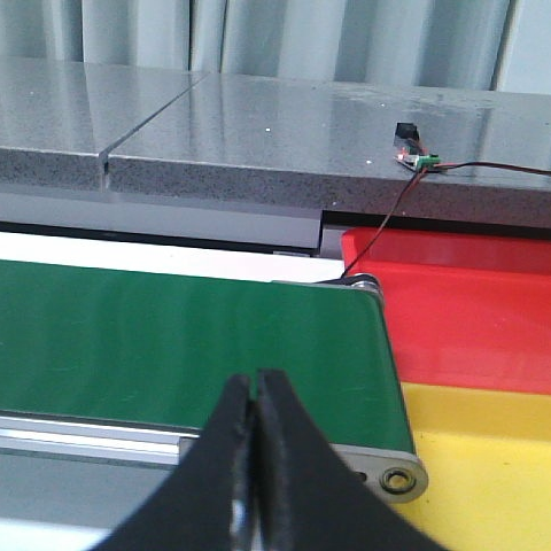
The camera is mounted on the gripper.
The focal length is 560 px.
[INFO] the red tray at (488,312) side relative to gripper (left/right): right
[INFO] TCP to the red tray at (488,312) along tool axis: 37 centimetres
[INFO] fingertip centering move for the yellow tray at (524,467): 16 centimetres right, then 17 centimetres down
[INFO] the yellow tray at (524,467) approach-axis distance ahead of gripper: 18 centimetres
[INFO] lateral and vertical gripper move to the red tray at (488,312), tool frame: 21 centimetres right, then 15 centimetres down
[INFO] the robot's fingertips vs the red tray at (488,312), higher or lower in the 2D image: lower
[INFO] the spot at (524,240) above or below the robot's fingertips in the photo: above
